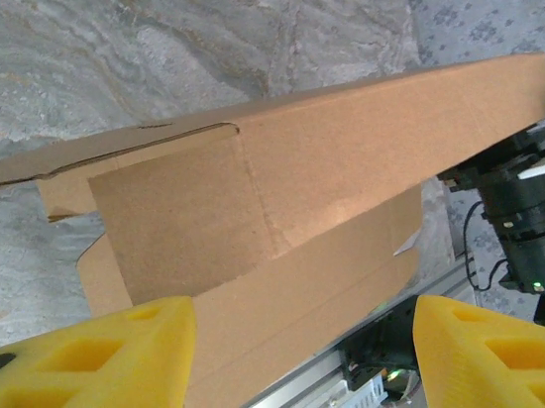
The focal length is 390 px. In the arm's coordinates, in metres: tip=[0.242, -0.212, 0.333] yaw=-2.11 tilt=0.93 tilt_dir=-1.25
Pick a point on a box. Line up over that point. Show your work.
Box: at (269, 210)
Where the gripper would land: (85, 273)
Error right in the image: about 0.018 m
Error up in the image: about 0.029 m
Image right, in the arm's axes = (cos(yaw), sin(yaw)) = (cos(-2.11), sin(-2.11)) = (-0.513, -0.858)
Image up, in the arm's axes = (-sin(yaw), cos(yaw)) = (0.858, -0.513)
Move = error right * image right + error up * image up = 0.018 * (-0.513, -0.858) + 0.029 * (0.858, -0.513) = (0.016, -0.030) m
New position = tip + move = (0.242, -0.212) + (0.016, -0.030) = (0.258, -0.242) m
Distance to move = sqrt(0.016^2 + (-0.030)^2) = 0.034 m
Lined up before the move (within 0.02 m)? 0.034 >= 0.02, so no
